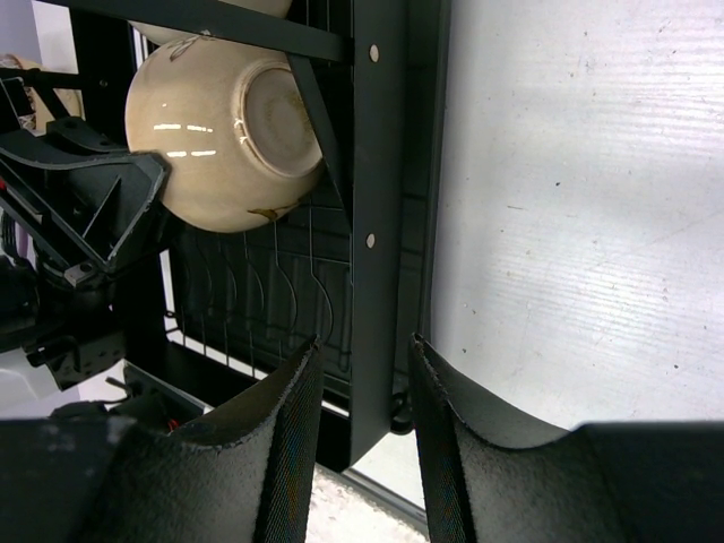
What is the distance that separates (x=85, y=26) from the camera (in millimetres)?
350

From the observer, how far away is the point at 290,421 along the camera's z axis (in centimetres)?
8.6

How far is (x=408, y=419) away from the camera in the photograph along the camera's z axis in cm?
32.3

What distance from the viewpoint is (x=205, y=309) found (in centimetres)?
45.9

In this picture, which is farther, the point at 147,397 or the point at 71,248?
the point at 147,397

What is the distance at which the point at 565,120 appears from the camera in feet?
0.836

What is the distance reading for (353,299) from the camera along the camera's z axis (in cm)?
24.3

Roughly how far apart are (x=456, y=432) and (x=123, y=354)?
1.369 feet

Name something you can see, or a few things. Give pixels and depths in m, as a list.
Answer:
- bowl (226, 125): 0.220 m

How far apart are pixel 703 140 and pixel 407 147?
15.2 centimetres

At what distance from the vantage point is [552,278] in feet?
0.918

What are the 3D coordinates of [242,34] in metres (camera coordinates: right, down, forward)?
(-0.047, -0.089, 0.161)

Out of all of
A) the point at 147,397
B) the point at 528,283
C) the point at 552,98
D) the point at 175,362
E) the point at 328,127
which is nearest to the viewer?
the point at 328,127

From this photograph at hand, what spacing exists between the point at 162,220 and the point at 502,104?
21.9 cm

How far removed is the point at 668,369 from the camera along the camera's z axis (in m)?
0.252

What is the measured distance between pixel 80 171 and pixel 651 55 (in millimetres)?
311

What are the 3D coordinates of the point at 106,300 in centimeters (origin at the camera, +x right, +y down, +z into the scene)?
(-21.9, 1.8, 36.5)

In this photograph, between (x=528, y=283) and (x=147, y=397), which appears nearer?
(x=528, y=283)
